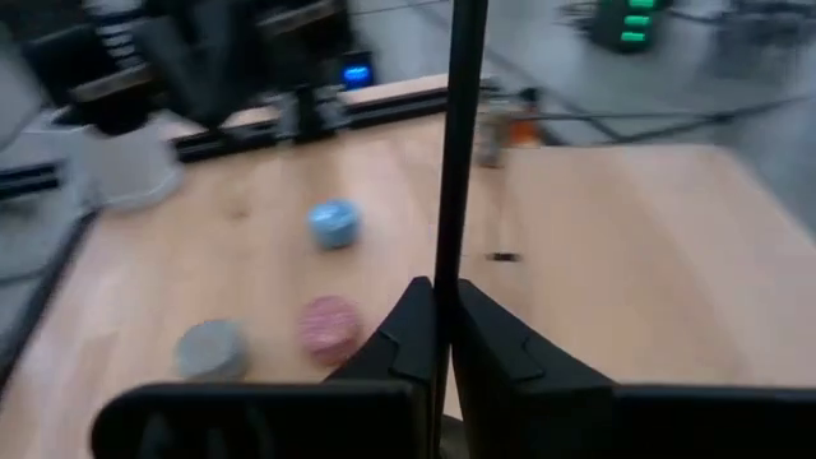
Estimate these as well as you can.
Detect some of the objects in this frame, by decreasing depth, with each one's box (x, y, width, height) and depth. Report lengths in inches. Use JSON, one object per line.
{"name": "orange bottle", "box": [509, 88, 33, 57], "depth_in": 23.5}
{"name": "blue round container", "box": [309, 200, 51, 50], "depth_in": 20.0}
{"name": "pink round container", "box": [300, 296, 62, 70], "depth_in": 15.4}

